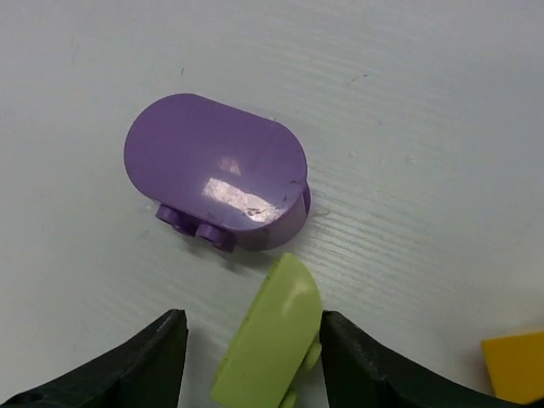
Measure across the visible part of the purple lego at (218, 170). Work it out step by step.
Actual span ~ 4.1 cm
Opposite edges: (197, 234), (239, 110)
Span in the image = sqrt((239 - 197)**2 + (234 - 110)**2) = 131 px
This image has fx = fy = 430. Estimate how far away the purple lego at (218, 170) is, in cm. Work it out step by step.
Depth = focal length * actual span / span in the image = 430 * 4.1 / 131 = 13.5 cm
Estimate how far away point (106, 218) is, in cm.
17.3
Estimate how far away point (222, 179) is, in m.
0.133
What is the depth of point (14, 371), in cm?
16.8
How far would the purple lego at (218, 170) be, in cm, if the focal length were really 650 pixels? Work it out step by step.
Depth = focal length * actual span / span in the image = 650 * 4.1 / 131 = 20.3 cm
